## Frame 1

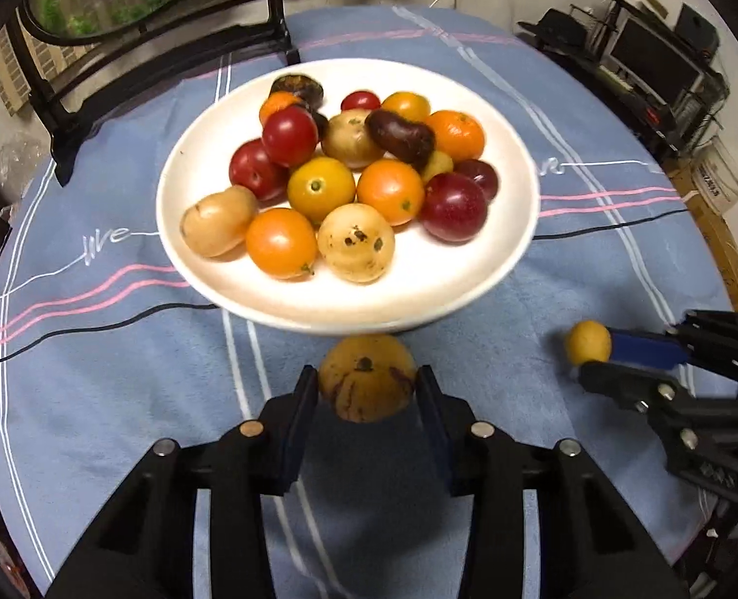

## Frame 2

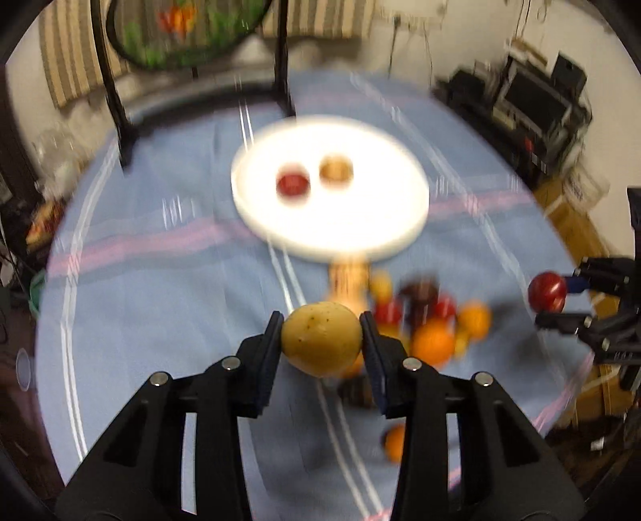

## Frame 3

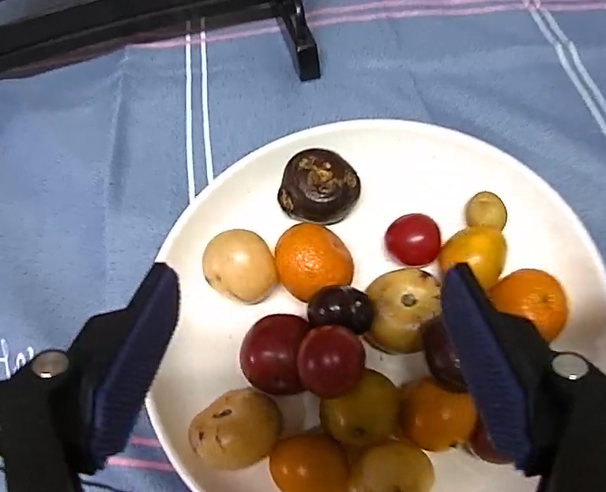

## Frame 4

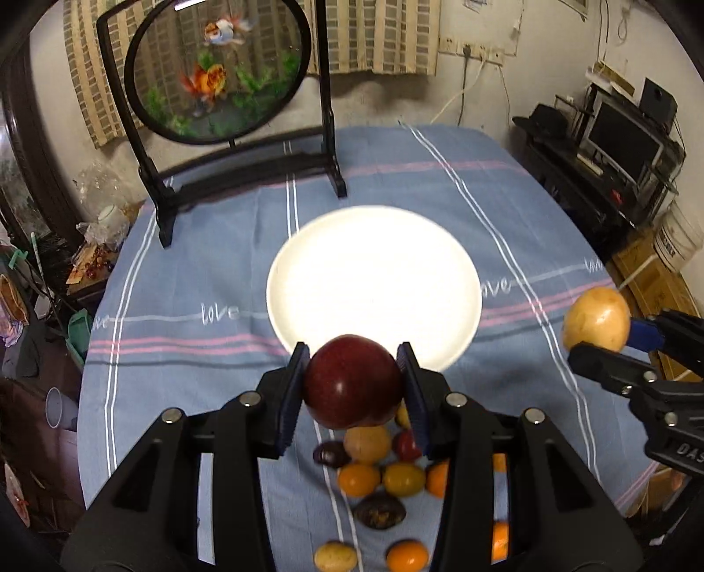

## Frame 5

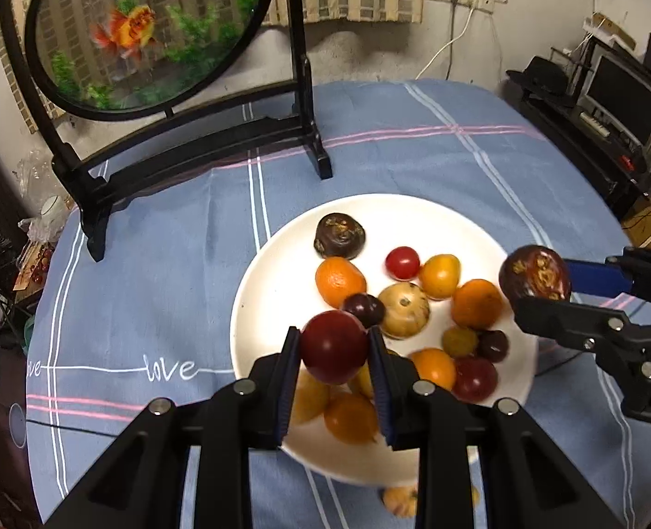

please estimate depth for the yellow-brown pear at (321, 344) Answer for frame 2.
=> 3.7 inches.
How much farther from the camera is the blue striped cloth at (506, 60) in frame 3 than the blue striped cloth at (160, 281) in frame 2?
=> 4.5 inches.
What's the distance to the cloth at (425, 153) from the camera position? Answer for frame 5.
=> 13.8 inches.
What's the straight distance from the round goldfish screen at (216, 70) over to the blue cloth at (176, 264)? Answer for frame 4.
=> 12.5 inches.
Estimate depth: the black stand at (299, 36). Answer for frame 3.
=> 13.6 inches.
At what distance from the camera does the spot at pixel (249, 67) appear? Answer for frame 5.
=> 30.4 inches.
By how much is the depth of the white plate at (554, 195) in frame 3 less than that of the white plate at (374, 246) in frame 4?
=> 4.4 inches.
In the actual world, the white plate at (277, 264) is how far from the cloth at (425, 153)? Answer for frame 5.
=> 10.0 inches.
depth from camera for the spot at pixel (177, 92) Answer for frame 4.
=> 10.9 inches.
